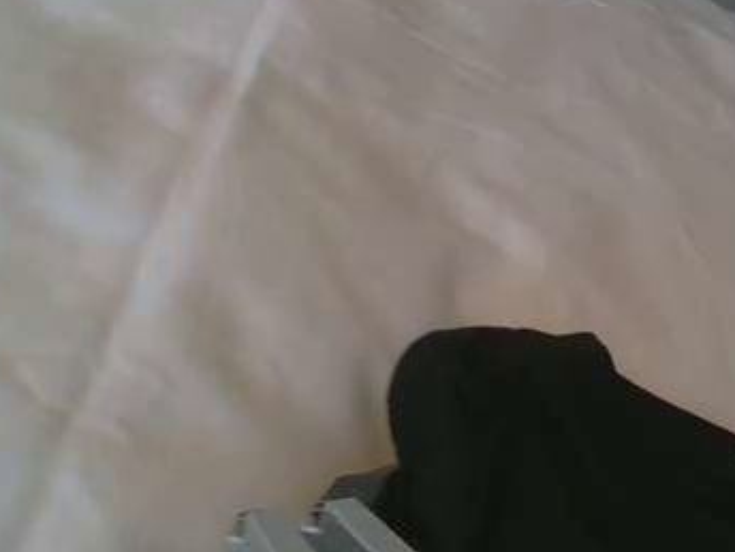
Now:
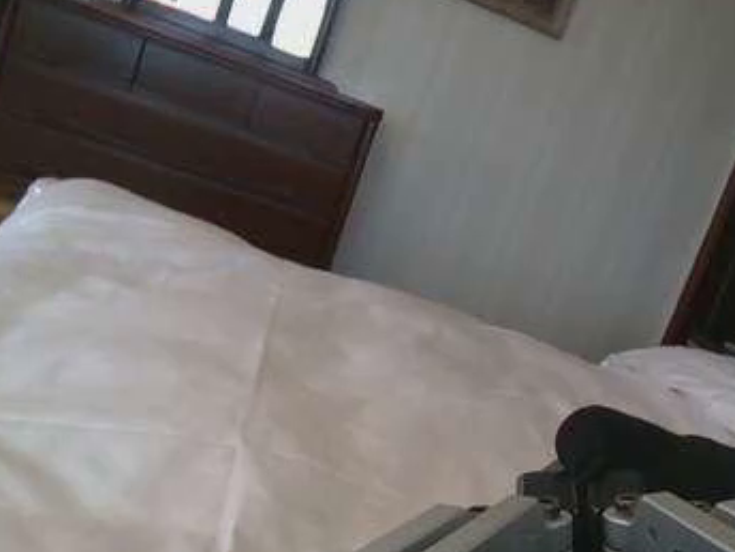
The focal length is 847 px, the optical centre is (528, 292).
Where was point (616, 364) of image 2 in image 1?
out of view
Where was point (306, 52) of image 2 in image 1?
out of view
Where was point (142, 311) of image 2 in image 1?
out of view
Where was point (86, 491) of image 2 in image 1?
out of view
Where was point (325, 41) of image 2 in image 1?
out of view
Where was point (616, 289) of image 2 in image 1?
out of view
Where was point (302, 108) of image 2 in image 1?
out of view
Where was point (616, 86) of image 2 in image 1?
out of view
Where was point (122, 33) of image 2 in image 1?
out of view
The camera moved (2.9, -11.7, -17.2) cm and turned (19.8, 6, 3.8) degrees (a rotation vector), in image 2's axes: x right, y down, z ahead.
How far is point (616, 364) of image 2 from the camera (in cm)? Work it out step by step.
Same point in image 1: out of view, so can't triangulate
Estimated depth ≈ 174.0 cm
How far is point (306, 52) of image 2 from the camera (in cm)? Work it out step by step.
Same point in image 1: out of view, so can't triangulate
Estimated depth ≈ 310.4 cm
